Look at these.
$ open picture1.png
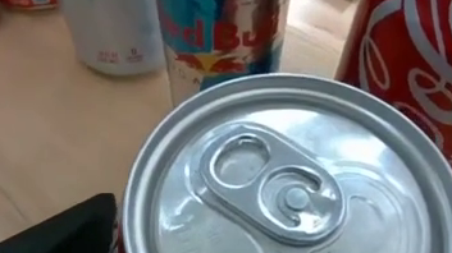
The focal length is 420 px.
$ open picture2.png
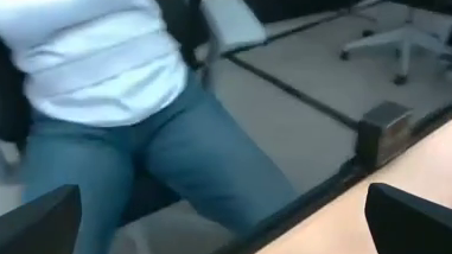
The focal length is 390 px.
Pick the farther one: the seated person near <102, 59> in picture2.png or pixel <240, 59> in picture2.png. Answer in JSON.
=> {"value": "pixel <240, 59> in picture2.png"}
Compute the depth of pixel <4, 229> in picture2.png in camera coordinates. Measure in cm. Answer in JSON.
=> {"value_cm": 7.2}
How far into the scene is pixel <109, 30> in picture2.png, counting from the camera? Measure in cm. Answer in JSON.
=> {"value_cm": 53.7}
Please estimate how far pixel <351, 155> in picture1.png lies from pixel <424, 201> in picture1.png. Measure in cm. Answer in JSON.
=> {"value_cm": 1.6}
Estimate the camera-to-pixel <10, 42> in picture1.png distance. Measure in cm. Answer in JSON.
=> {"value_cm": 26.9}
